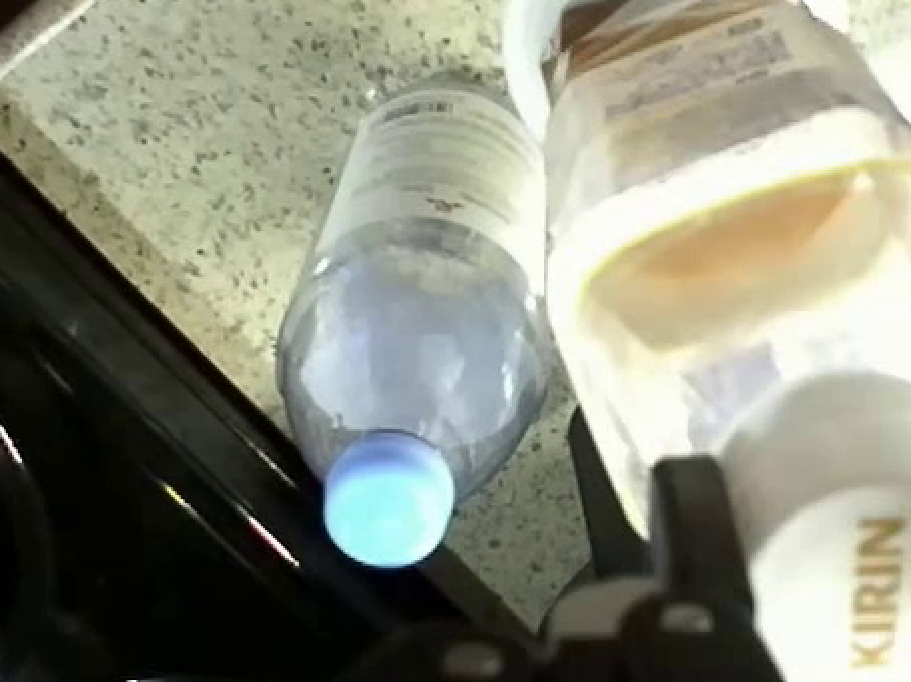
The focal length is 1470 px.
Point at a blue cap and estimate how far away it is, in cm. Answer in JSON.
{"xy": [390, 486], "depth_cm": 36.2}
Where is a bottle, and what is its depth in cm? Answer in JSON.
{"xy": [416, 356], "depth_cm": 40.2}
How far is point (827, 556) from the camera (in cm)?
15.8
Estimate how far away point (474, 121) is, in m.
0.518
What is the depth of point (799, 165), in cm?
20.0
